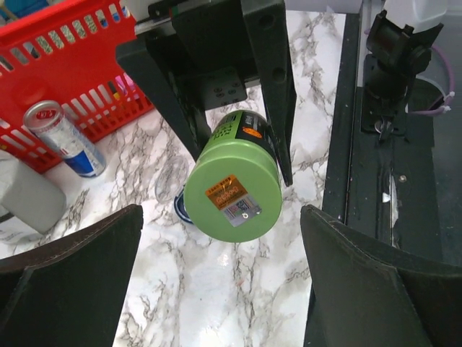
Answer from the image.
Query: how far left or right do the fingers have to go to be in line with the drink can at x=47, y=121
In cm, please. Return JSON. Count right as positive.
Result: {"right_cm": -24.1}
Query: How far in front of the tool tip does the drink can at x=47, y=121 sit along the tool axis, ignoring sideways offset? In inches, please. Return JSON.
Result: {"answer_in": 8.5}
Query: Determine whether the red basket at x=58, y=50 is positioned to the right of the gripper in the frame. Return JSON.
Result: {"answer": false}
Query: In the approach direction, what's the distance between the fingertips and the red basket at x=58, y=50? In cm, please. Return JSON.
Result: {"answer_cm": 27.4}
